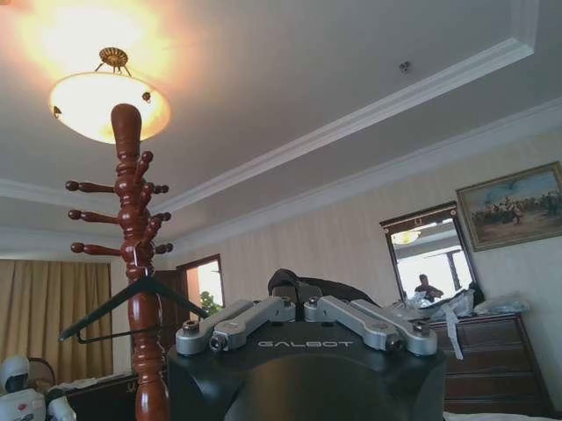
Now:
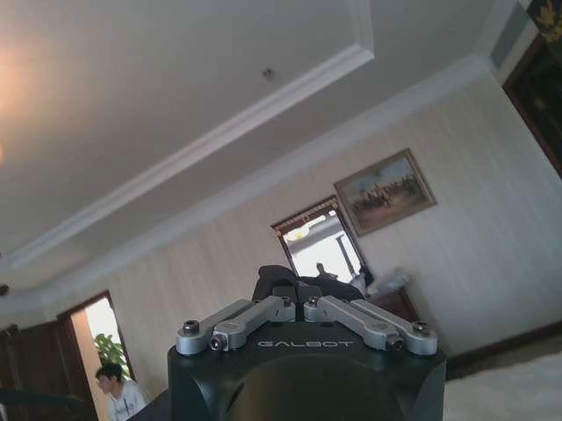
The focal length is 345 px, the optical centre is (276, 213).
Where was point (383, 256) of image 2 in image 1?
[501, 277]
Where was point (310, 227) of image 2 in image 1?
[419, 231]
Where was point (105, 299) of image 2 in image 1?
[216, 262]
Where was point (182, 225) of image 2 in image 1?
[293, 208]
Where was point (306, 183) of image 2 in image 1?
[424, 185]
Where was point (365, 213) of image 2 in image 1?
[488, 227]
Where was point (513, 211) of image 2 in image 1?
out of view
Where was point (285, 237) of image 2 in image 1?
[393, 237]
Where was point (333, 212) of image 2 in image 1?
[449, 220]
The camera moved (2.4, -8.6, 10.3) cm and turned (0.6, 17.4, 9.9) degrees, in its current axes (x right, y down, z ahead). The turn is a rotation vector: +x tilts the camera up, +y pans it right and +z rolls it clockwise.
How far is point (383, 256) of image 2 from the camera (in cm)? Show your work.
Match in image 1: (501, 277)
Lens distortion: small
Corrected for the turn = (501, 277) rotated by (-0.6, -17.4, -9.9) degrees = (380, 246)
Shift in y = 246 - 256 = -10 px
Pixels from centre = 246 - 213 = 33 px
Depth = (focal length * move down - pixels from centre * move ahead) / shift = (345 * (-8.6) - 33 * 10.3) / (-10) = (-2967 - 339.9) / (-10) = -3306.9 / (-10) = 330.7 cm
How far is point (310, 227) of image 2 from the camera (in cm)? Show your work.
Match in image 1: (419, 231)
Lens distortion: small
Corrected for the turn = (419, 231) rotated by (-0.6, -17.4, -9.9) degrees = (309, 219)
Shift in y = 219 - 227 = -8 px, too small to triangulate
Depth by eye ~ 355.4 cm
